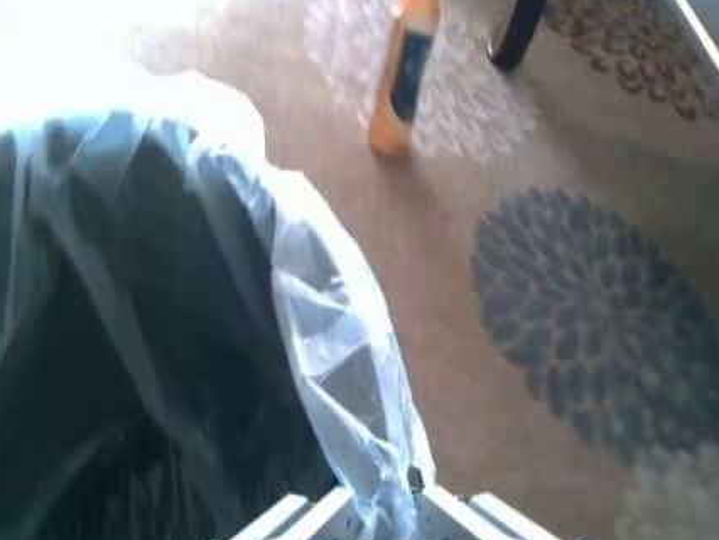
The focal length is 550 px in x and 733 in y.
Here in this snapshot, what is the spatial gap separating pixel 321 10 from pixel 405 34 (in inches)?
13.96

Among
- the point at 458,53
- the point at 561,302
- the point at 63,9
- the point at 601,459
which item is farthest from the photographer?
the point at 458,53

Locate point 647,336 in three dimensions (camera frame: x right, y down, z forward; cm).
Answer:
(37.8, 6.7, 72.9)

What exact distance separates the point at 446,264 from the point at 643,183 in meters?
0.439

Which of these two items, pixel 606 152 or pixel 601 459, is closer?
pixel 601 459

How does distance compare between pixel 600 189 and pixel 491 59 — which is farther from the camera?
pixel 491 59

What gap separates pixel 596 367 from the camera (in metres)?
0.677

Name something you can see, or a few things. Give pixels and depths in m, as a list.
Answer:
- orange bottle [399,53]: 0.738 m

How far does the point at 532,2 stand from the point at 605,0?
51.7 cm

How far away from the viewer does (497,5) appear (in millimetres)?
1209

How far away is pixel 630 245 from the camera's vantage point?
0.834 metres

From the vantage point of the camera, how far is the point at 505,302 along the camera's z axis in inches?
27.76

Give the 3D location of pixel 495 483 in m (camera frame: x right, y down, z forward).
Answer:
(0.138, 0.164, 0.558)

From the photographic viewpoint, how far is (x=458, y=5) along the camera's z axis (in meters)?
1.160

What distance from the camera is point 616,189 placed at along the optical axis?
90.9cm

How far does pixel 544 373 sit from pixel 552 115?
1.558 feet

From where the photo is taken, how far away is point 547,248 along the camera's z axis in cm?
78.3

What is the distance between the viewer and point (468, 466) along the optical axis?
559mm
